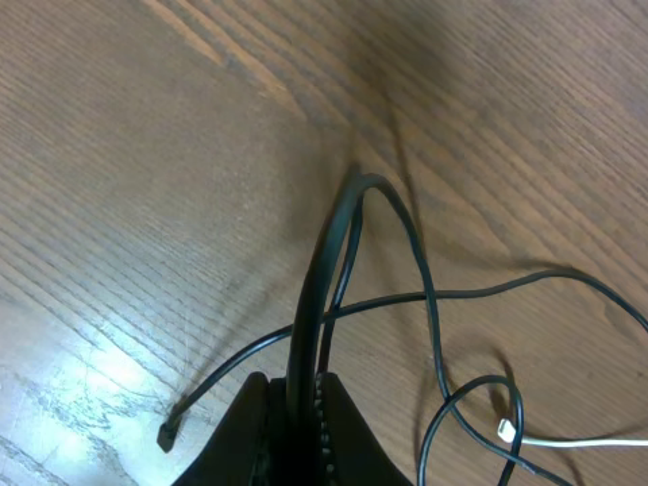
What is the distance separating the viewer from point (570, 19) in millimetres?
311

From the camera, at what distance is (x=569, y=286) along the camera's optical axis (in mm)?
308

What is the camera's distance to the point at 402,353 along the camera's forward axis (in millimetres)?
284

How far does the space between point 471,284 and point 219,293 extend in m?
0.163

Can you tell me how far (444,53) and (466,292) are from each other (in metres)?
0.157

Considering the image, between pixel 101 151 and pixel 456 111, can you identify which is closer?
pixel 101 151

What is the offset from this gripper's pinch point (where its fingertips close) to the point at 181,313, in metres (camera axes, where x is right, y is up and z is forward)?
(-0.078, -0.008, 0.162)

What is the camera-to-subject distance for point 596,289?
31.2cm

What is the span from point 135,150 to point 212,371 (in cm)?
14.0

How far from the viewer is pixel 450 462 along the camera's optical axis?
0.290 m

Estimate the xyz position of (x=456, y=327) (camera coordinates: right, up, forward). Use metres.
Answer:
(0.086, -0.055, 0.292)

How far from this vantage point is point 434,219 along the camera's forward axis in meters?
0.289

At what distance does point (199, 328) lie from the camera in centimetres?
25.9

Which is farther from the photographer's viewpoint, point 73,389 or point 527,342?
point 527,342

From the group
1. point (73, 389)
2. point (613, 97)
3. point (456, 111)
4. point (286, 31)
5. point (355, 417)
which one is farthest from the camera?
point (613, 97)

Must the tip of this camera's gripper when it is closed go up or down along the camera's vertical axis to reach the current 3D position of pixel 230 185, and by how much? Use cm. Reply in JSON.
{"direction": "up", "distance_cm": 6.9}

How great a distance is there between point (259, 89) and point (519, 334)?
9.14 inches

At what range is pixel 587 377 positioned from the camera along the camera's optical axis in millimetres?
310

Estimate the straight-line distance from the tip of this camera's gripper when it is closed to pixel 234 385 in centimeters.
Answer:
18.2

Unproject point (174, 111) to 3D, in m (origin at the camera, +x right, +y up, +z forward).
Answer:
(-0.090, 0.079, 0.258)

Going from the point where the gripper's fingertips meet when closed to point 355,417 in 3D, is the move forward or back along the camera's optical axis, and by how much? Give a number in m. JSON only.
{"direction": "back", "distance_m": 0.021}

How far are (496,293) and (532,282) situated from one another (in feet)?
0.090

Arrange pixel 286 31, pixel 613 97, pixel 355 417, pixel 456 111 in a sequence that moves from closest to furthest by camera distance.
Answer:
pixel 355 417
pixel 286 31
pixel 456 111
pixel 613 97

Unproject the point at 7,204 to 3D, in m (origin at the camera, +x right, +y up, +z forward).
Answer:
(-0.182, 0.022, 0.238)

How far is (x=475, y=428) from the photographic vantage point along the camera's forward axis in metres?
0.294

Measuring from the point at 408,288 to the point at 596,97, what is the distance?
0.620 feet

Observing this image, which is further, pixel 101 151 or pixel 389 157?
pixel 389 157
